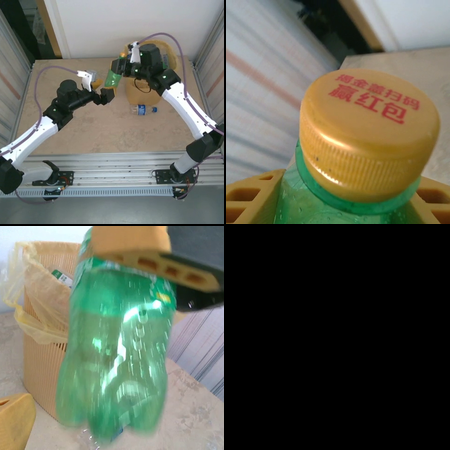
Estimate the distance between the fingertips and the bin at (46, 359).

Straight-line range from the fingertips to the bin at (46, 359): 27.6 centimeters.

